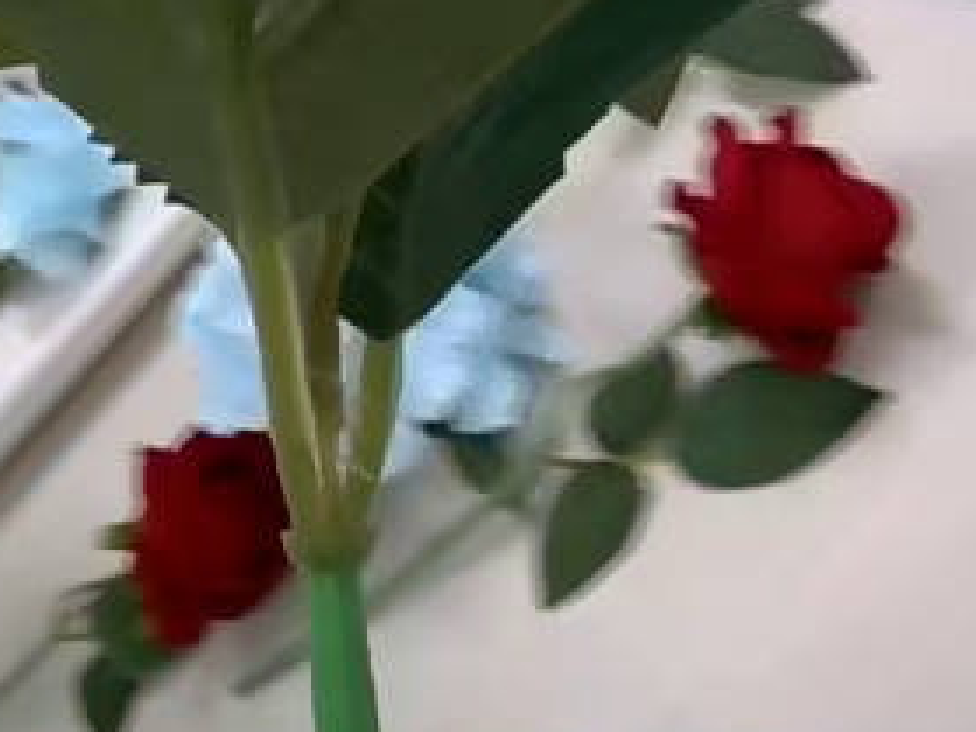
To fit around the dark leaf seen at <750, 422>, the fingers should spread 0.039 meters.
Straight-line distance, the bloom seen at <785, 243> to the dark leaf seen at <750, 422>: 0.067 meters.
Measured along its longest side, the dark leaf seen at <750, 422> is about 0.063 meters.
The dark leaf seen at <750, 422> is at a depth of 0.478 meters.
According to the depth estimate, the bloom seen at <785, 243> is 0.450 meters from the camera.
